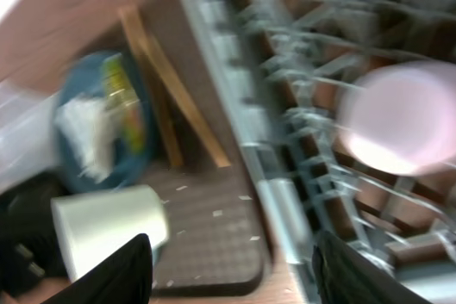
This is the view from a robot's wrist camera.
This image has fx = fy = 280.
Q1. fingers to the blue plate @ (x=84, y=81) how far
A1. roughly 42.2 centimetres

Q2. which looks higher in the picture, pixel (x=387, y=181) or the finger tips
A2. pixel (x=387, y=181)

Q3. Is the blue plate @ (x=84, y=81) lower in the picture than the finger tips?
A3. no

